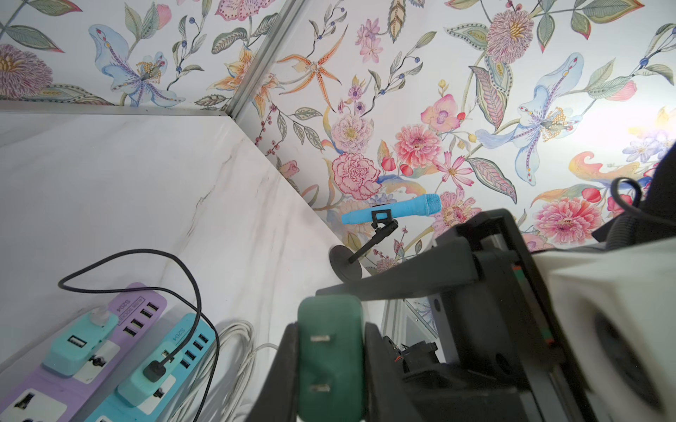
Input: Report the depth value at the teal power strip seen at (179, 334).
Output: About 28.5 centimeters.
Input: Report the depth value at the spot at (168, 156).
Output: About 47.1 centimeters.
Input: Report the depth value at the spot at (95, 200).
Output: About 33.6 centimeters.
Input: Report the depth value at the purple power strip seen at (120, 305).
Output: About 26.6 centimeters.
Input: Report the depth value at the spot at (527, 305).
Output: About 9.8 centimeters.
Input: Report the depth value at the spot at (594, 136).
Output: About 52.9 centimeters.
